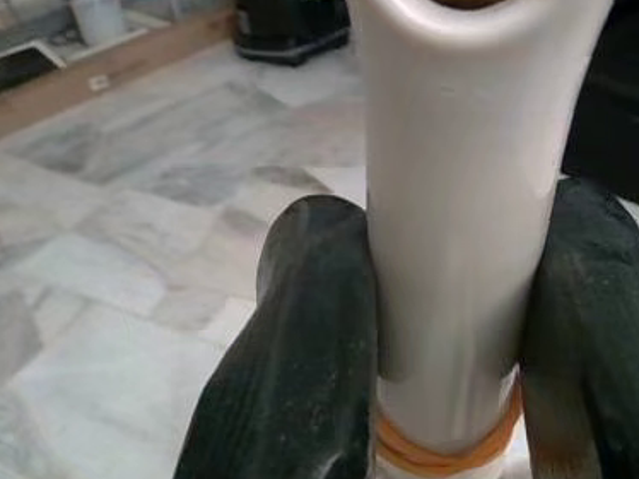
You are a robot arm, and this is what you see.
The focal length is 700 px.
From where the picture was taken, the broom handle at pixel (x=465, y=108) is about 62 millimeters away.
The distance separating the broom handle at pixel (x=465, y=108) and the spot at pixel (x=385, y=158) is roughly 12 millimeters.
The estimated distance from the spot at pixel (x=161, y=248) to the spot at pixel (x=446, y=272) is 1342 millimeters.
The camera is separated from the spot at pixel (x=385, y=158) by 71 millimeters.
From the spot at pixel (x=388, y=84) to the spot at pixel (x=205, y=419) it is 35 millimeters.
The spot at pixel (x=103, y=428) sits 1066 millimeters from the camera.
